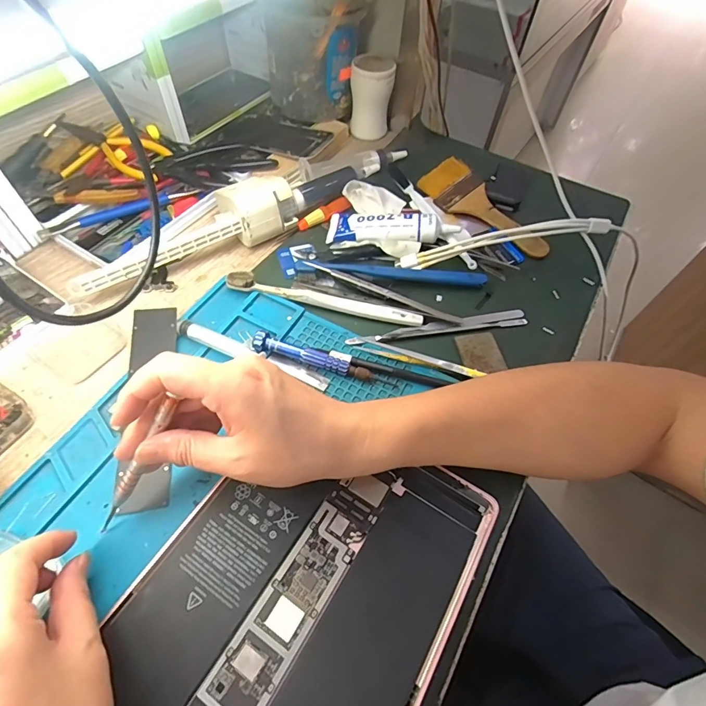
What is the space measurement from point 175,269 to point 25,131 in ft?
0.768

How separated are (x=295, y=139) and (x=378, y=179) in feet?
0.396

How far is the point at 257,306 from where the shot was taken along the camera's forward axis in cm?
38.0

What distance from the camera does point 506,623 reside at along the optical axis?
17.90 inches

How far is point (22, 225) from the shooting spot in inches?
15.21

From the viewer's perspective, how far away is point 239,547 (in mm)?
266

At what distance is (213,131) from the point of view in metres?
0.529

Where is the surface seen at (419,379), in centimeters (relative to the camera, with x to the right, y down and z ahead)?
(5.6, 2.2, 34.1)

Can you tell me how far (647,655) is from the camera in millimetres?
431

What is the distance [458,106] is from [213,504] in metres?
1.296

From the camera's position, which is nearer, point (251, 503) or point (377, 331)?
point (251, 503)

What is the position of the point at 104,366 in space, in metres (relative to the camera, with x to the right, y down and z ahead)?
(-0.209, 0.012, 0.343)

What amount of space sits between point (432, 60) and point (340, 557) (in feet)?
1.661

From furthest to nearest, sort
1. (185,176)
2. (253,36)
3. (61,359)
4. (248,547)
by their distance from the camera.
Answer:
(253,36) > (185,176) > (61,359) > (248,547)

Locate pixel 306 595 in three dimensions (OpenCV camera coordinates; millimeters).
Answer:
(-28, 150, 253)

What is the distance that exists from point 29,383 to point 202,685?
0.263 m

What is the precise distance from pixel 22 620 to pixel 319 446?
5.98 inches

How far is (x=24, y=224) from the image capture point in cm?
38.9

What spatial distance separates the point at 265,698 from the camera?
224 millimetres

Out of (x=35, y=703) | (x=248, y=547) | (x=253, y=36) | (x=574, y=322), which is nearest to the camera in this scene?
(x=35, y=703)

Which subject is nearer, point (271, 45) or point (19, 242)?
point (19, 242)

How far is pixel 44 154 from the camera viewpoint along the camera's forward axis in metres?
0.444

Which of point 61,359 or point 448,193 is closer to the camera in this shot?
point 61,359
